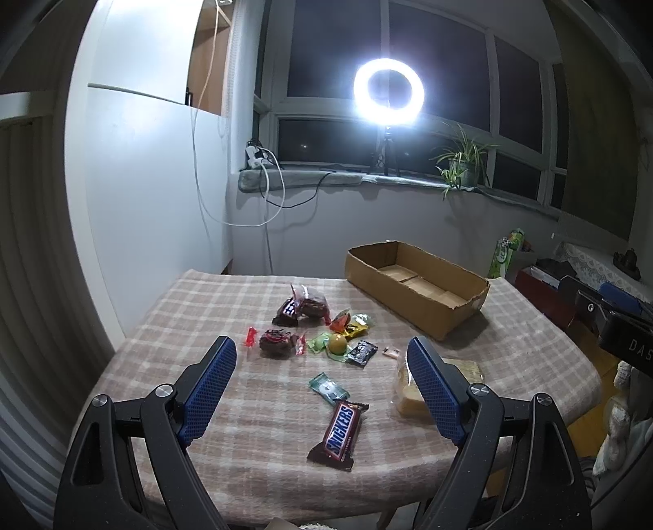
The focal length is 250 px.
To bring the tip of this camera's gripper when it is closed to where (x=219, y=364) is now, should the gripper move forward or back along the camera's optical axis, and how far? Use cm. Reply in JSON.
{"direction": "back", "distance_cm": 3.8}

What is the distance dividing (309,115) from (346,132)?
25.5 cm

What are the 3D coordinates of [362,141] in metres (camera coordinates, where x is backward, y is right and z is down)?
(-1.422, 0.253, -0.818)

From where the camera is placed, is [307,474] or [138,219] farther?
[138,219]

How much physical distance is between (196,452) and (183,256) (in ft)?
1.49

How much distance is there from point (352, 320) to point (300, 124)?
1.40 metres

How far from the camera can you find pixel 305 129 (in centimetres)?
138.5

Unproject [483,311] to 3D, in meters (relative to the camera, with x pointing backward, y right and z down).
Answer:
(-0.418, 0.319, 0.080)

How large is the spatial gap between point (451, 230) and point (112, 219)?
1019 mm

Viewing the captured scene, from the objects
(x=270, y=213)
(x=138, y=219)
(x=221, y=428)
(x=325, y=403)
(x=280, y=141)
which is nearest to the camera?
(x=221, y=428)

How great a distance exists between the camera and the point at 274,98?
124.8 cm

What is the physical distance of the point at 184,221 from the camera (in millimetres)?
517

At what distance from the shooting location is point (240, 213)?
83.8 centimetres

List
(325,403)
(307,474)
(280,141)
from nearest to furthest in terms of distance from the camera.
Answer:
(307,474)
(325,403)
(280,141)

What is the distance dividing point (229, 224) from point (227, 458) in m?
0.79

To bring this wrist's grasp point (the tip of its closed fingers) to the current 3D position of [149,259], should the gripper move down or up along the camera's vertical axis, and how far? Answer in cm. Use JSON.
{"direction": "up", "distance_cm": 5.7}

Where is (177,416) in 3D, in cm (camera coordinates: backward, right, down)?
(-6.1, -4.7, 4.7)

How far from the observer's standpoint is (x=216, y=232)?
73.0cm

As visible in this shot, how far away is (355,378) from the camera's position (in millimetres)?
281

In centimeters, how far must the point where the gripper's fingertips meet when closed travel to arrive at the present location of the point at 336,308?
29.3

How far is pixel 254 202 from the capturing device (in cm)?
82.3

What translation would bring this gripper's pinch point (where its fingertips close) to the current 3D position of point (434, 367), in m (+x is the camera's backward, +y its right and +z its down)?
(0.045, 0.044, 0.003)

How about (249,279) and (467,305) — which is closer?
(467,305)

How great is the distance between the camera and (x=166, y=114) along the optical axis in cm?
35.3

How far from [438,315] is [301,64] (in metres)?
1.62

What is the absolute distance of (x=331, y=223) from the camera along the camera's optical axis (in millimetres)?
862
